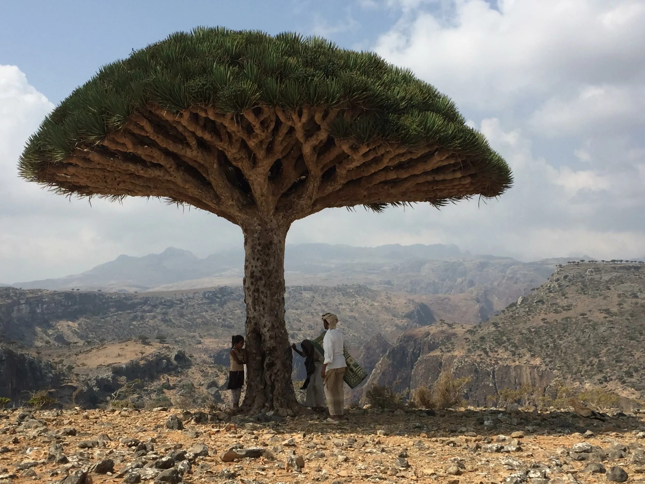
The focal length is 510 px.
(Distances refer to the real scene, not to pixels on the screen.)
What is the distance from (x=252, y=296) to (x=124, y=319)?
232ft

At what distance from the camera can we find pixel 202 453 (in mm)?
5000

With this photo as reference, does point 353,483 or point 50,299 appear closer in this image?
point 353,483

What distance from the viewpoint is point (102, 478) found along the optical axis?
4.29 metres

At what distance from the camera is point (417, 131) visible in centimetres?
711

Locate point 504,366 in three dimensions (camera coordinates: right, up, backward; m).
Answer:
(14.48, -9.95, -40.56)

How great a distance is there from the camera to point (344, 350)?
7734mm

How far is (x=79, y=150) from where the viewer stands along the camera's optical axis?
7.41 metres

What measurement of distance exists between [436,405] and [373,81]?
20.3 feet

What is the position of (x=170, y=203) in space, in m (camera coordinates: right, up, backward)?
(-3.19, 0.81, -10.65)

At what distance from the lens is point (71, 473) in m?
4.38

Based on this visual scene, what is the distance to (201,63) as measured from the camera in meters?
7.01

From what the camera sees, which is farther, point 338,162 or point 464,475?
point 338,162

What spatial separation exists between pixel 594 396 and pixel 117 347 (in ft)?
120

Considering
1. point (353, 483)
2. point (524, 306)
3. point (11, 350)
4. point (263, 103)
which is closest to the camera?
point (353, 483)

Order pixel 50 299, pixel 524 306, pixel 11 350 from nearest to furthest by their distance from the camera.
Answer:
pixel 11 350 < pixel 524 306 < pixel 50 299

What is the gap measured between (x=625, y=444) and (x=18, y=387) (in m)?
34.0

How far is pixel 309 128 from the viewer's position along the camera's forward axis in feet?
24.6

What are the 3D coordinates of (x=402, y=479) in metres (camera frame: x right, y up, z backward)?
(0.70, -2.09, -4.48)

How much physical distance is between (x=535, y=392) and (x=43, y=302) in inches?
2772

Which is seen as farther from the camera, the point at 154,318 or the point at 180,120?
the point at 154,318

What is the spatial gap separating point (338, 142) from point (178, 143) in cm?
235

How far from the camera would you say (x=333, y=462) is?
5016 millimetres
